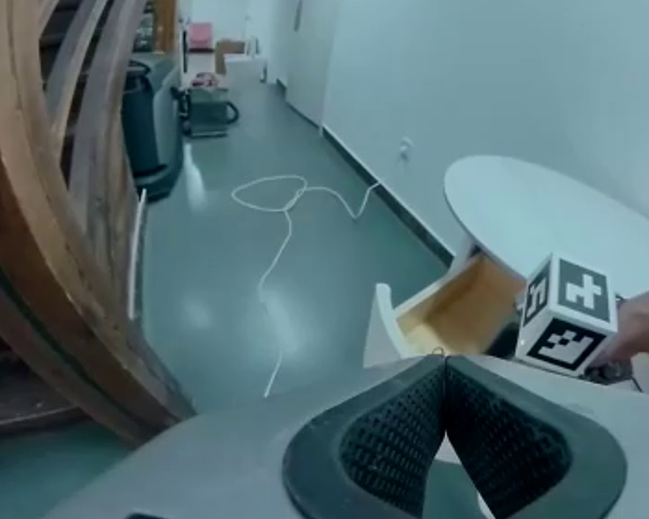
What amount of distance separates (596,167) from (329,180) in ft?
5.199

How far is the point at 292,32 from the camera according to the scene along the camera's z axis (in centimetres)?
262.9

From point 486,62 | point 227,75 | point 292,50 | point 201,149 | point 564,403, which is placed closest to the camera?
point 564,403

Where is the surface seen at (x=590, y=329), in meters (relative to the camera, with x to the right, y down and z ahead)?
(0.194, 0.064, 0.150)

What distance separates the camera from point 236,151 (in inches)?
84.69

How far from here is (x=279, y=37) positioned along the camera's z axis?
11.558ft

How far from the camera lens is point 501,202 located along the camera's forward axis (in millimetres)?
423

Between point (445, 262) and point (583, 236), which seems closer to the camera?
point (583, 236)

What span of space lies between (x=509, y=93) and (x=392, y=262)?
92.7 centimetres

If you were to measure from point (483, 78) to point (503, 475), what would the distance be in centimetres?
122.8

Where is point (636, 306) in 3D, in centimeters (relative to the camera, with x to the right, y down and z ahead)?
(26.9, 5.8, 14.9)

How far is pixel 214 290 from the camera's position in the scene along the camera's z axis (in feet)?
4.065

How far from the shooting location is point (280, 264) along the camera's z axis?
1.346 metres

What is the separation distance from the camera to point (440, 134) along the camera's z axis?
3.774ft

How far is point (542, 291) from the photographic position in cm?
18.9

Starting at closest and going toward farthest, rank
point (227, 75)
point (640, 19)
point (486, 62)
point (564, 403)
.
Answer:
1. point (564, 403)
2. point (640, 19)
3. point (486, 62)
4. point (227, 75)

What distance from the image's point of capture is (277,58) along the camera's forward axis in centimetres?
370.4

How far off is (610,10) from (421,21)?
929 millimetres

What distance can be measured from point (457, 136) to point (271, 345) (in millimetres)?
1139

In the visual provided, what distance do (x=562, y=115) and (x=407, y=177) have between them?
0.936m

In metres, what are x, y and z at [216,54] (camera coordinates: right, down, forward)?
(-2.372, -3.707, 4.807)

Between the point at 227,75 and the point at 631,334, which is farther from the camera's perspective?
the point at 227,75
